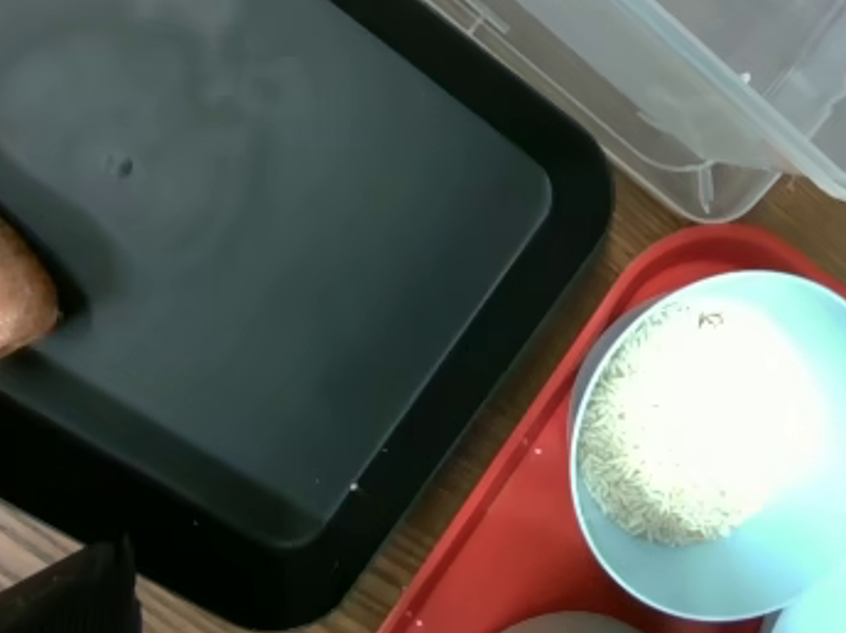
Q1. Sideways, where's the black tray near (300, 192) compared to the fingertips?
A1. 7.6 centimetres left.

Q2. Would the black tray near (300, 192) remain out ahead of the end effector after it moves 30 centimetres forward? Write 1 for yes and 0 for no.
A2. 0

